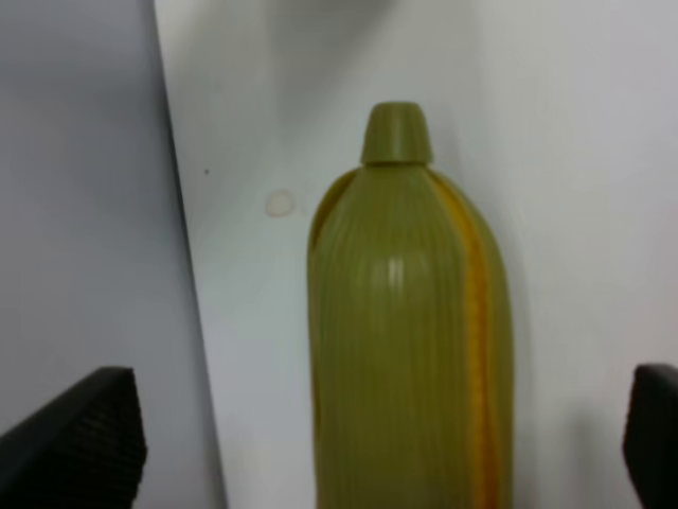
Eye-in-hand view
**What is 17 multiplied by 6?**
102

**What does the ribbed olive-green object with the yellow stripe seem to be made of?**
Plastic

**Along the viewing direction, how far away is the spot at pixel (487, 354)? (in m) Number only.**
0.140

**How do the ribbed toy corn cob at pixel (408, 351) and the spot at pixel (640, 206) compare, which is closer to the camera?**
ribbed toy corn cob at pixel (408, 351)

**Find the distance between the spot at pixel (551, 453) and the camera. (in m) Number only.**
0.171

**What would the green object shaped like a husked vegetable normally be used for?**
Pretend play

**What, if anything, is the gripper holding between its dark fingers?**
Nothing

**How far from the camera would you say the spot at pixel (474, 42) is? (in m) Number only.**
0.175

